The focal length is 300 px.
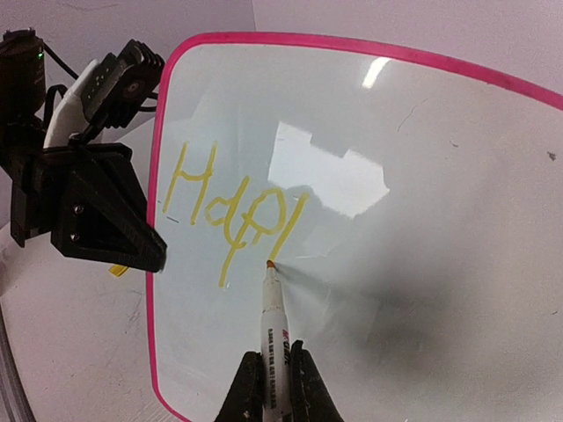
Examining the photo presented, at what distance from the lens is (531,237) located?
9.2 centimetres

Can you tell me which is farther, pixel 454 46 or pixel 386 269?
pixel 454 46

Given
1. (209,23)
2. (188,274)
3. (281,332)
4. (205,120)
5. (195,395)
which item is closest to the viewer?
(281,332)

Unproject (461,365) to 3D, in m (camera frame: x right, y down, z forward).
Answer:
(0.087, 0.072, 0.111)

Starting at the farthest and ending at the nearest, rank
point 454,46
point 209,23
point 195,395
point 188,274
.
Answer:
point 209,23
point 454,46
point 195,395
point 188,274

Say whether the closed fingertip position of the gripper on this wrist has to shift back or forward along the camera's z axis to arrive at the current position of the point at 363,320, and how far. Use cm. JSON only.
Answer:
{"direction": "forward", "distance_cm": 3.4}

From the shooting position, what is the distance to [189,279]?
165 mm

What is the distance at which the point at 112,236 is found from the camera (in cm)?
17.6

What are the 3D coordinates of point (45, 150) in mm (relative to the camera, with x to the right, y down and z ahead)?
(-147, -39, 153)

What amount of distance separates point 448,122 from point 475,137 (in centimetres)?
1.2

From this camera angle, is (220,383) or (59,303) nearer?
(220,383)

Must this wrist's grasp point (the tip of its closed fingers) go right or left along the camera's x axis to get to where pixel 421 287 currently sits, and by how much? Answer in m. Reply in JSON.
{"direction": "right", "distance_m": 0.059}

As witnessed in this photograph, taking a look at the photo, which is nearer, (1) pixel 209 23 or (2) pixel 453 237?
(2) pixel 453 237

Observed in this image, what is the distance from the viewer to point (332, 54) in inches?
4.34

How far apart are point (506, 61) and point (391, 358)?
448mm

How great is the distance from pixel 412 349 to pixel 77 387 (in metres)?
0.336

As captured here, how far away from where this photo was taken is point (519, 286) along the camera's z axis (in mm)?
96

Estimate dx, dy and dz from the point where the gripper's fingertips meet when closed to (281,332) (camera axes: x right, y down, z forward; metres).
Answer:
(0.000, -0.011, 0.001)

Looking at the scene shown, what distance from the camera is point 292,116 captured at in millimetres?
123

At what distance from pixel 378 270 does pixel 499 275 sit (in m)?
0.054

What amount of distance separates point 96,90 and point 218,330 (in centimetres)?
15.8

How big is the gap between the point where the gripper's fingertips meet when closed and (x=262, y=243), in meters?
0.060

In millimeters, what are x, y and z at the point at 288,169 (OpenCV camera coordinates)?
(6, -18, 129)

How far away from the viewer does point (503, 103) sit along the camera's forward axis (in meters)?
0.087

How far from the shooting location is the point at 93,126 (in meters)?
0.161

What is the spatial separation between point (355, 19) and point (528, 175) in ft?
1.683

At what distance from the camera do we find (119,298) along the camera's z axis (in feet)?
1.054
